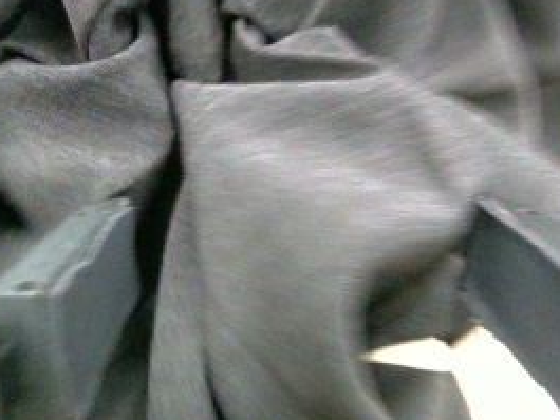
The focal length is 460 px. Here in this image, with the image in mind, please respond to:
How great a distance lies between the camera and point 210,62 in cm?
14.4

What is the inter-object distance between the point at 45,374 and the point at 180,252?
1.83 inches

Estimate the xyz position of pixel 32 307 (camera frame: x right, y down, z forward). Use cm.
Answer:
(-3.7, 1.4, 6.6)

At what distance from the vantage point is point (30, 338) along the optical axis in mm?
67

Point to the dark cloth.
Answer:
(284, 172)

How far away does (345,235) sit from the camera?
0.286ft

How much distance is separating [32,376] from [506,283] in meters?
0.083

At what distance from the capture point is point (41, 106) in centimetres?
12.6

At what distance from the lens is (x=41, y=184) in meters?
0.119

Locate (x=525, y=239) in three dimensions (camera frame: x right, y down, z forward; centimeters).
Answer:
(4.3, 0.5, 8.3)

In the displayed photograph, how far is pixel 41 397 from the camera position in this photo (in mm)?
68

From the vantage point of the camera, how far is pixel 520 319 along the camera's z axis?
8.4 centimetres

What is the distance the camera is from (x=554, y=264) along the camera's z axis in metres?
0.076
